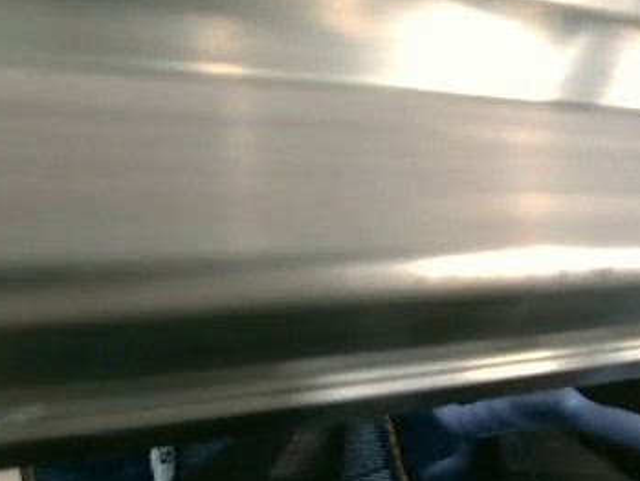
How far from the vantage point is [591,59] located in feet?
0.265

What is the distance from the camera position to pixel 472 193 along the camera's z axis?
7.2 centimetres

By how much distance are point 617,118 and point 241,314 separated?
0.050 meters

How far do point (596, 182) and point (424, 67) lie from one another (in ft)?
0.076

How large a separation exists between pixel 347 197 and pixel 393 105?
0.039 feet

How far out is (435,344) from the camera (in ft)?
0.231

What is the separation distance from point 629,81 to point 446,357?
41 millimetres

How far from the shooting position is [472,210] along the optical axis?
7.1 cm

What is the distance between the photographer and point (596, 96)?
8.1 cm

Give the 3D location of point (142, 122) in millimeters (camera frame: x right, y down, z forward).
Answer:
(-15, -10, 65)

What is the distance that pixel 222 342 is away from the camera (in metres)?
0.063

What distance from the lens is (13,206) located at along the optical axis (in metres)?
0.059

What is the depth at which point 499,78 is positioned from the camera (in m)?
0.077

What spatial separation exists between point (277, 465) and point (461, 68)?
0.175 ft

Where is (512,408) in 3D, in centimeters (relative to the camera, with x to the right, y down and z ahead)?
(3.0, 2.7, 10.9)

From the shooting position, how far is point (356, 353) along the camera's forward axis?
0.224 feet

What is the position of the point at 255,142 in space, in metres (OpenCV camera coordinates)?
(-0.006, -0.009, 0.067)
